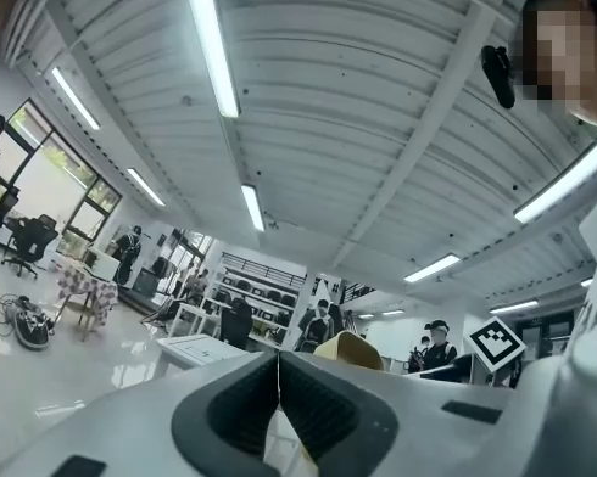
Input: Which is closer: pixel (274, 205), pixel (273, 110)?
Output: pixel (273, 110)
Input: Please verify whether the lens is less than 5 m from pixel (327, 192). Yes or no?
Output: Yes
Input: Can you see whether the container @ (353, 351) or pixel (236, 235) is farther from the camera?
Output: pixel (236, 235)
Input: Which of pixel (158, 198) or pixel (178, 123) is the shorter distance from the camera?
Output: pixel (178, 123)
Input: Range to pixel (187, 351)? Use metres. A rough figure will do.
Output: 0.7
